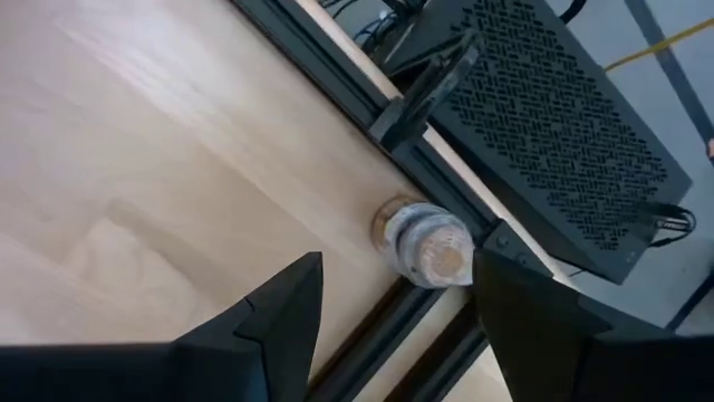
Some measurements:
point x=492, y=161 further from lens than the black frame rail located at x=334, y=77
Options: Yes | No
Yes
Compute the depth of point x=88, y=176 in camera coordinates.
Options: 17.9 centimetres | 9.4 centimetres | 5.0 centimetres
17.9 centimetres
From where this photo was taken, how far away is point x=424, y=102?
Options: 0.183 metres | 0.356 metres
0.183 metres
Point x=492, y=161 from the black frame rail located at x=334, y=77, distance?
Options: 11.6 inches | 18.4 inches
18.4 inches
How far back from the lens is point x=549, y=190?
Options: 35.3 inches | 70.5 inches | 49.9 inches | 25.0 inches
25.0 inches
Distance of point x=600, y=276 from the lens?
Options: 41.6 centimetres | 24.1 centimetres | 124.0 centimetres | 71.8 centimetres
71.8 centimetres
